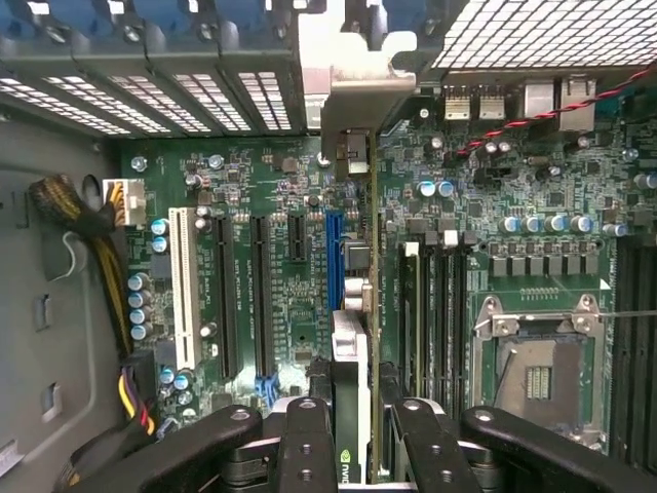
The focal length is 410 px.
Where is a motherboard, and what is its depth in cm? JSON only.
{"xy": [496, 238], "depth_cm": 22.8}
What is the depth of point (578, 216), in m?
0.22
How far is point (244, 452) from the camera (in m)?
0.09
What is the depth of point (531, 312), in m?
0.23
